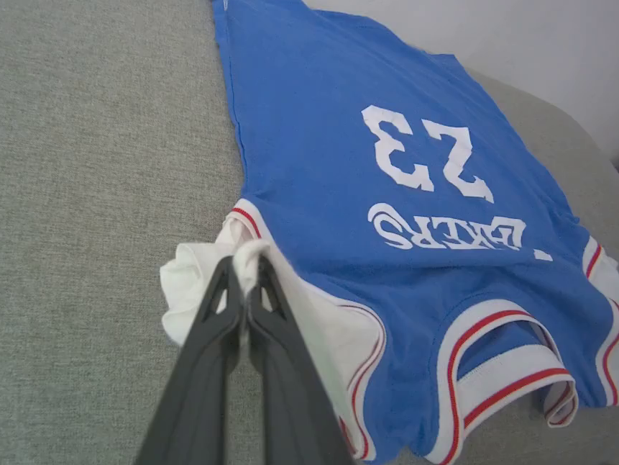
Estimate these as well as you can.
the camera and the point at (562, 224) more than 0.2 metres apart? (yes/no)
Yes
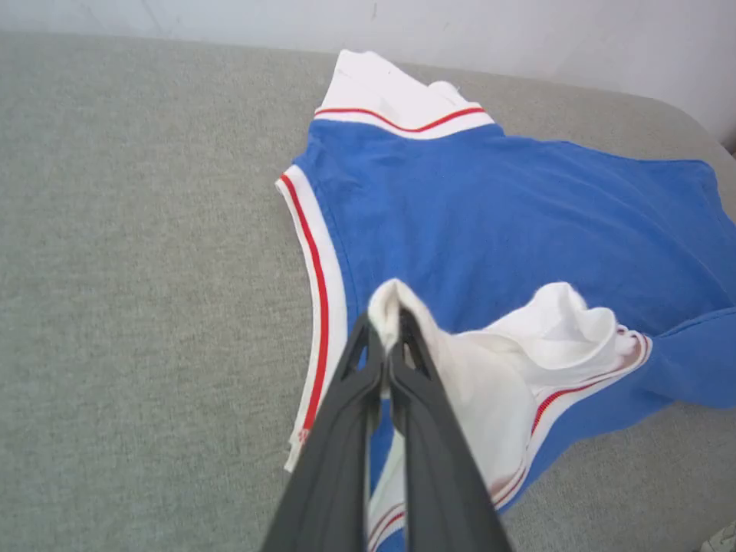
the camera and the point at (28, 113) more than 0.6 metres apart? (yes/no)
No
